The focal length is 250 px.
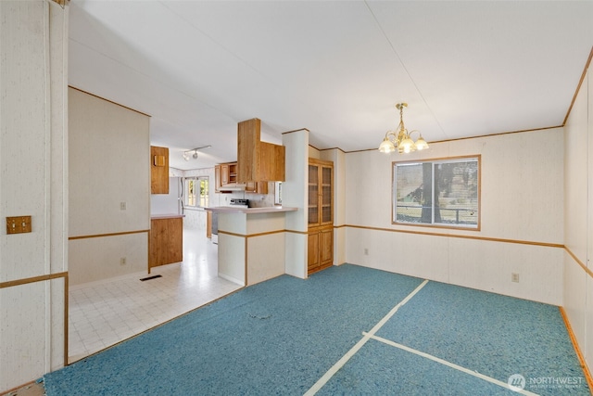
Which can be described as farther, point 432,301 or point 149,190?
point 149,190

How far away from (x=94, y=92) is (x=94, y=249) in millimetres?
2243

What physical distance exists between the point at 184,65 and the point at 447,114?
3.07m

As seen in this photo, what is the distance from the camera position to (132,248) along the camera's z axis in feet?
13.6

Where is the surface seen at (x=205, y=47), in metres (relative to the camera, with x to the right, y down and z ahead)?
(-0.79, -1.30, 2.20)

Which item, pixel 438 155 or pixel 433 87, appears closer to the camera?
pixel 433 87

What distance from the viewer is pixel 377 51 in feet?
6.72

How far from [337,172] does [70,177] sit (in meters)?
4.20

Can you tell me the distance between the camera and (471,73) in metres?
2.25

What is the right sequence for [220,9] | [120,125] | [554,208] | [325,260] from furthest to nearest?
[325,260] > [120,125] > [554,208] > [220,9]

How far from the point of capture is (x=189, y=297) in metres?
3.39

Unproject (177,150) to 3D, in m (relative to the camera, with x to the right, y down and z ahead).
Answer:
(-3.25, -1.29, 6.91)

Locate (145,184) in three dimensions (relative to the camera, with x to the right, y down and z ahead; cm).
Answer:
(-256, -23, 429)

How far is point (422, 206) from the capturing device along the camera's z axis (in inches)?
174

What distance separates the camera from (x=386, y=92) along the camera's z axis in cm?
269

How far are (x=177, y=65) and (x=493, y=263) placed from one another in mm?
4815

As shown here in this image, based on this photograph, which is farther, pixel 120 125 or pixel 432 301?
pixel 120 125

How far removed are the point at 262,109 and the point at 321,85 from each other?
1070mm

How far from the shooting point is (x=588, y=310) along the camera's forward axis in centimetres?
202

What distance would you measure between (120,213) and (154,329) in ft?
7.30

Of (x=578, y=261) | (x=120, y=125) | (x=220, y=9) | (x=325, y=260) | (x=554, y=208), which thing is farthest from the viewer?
(x=325, y=260)

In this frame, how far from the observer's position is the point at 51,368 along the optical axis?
1.91 metres

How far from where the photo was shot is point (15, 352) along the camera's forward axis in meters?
1.75
